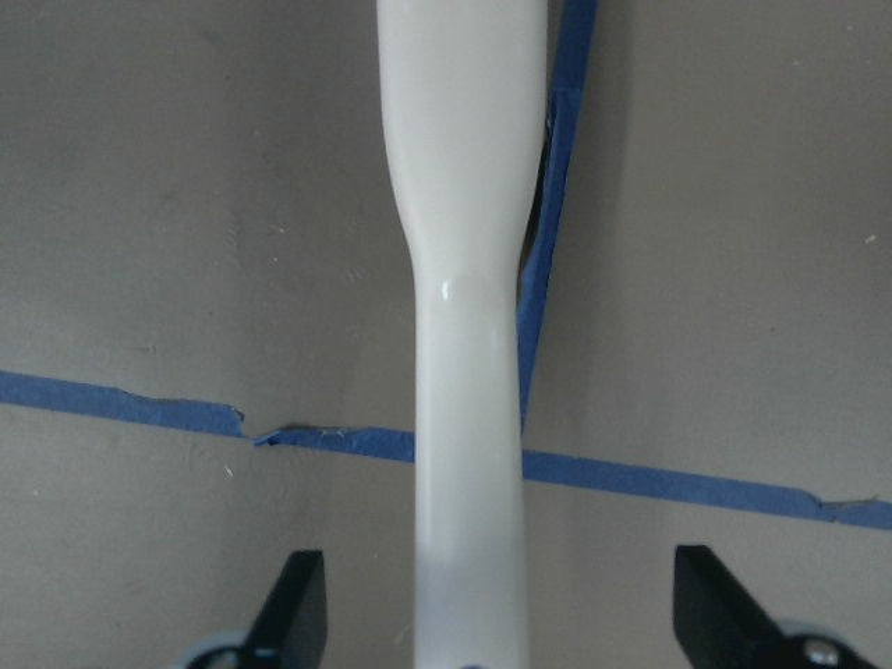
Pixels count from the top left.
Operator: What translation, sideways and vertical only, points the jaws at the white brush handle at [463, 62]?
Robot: 0.009 m left and 0.120 m up
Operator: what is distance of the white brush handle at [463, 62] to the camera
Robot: 0.140 m
